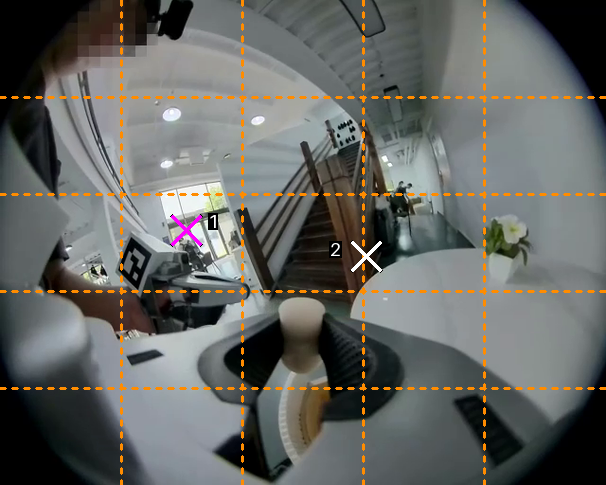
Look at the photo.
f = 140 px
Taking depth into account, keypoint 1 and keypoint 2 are 23.6 feet apart.
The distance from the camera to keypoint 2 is 3.4 feet.
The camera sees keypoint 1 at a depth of 17.3 feet.
